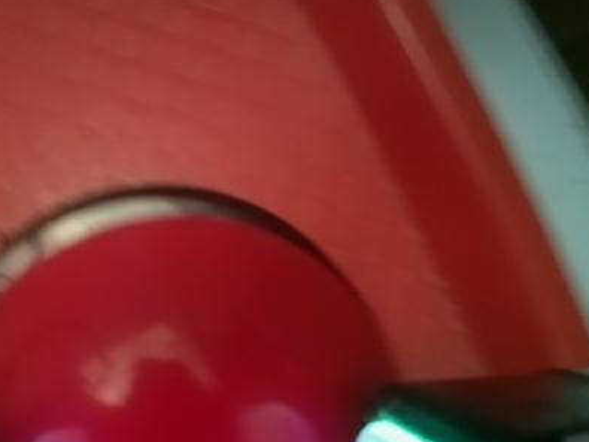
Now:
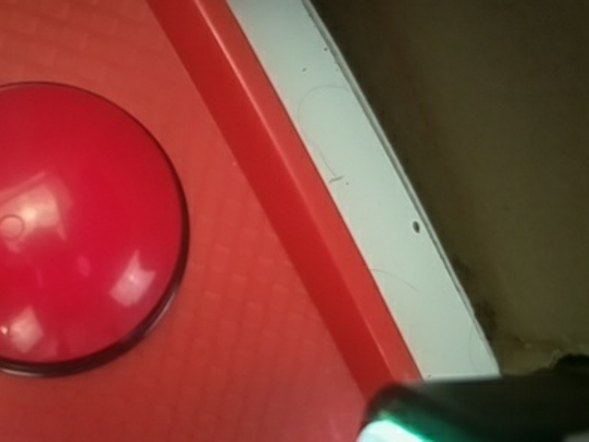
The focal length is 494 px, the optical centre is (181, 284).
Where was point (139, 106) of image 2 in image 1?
[309, 213]
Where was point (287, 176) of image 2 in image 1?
[543, 337]
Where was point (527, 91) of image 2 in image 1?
out of view
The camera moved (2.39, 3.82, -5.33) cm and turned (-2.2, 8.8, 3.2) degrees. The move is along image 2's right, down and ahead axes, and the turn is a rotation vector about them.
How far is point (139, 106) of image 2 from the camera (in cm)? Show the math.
In image 1: (309, 213)
Lens distortion: small
Corrected for the turn = (309, 213) rotated by (2.2, -8.8, -3.2) degrees = (227, 191)
Disparity in x = 227 - 139 = 88 px
Pixels from centre = 227 - 181 = 46 px
Depth = (focal length × move right - pixels from centre × move ahead) / disparity = (494 × 2.39 - 46 × (-5.33)) / 88 = (1180.66 - (-245.18)) / 88 = 1425.84 / 88 = 16.2 cm
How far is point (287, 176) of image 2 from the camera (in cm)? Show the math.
In image 1: (543, 337)
Lens distortion: too large to triangulate
Depth ≈ 15.9 cm
